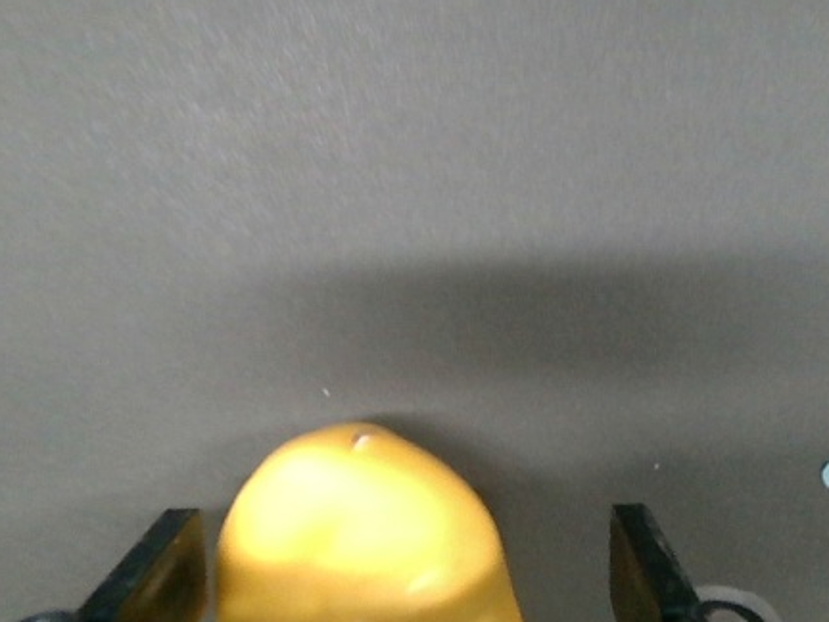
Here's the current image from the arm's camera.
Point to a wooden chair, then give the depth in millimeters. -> wooden chair not visible
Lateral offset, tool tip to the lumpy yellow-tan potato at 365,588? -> 7 mm to the left
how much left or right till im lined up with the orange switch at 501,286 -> not in frame
